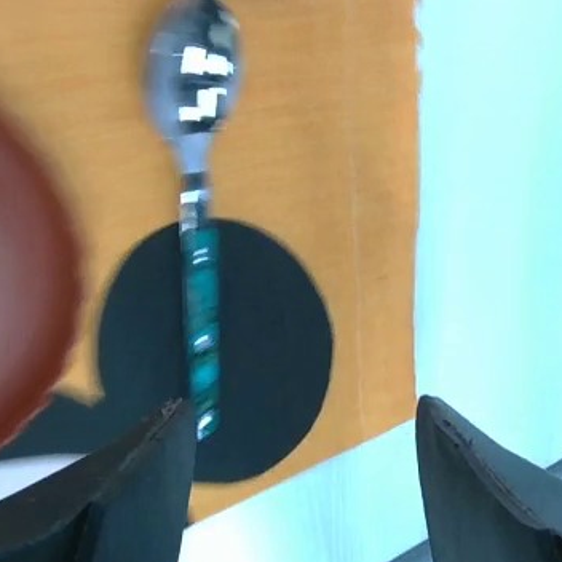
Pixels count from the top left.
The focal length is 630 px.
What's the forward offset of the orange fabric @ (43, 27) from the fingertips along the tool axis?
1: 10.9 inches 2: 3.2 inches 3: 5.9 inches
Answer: 3
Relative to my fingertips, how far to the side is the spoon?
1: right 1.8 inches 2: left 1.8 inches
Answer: 2
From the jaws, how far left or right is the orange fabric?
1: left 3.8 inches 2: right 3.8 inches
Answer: 1
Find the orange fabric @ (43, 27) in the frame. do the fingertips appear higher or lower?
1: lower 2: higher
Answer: 1
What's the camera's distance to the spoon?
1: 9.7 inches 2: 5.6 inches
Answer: 1
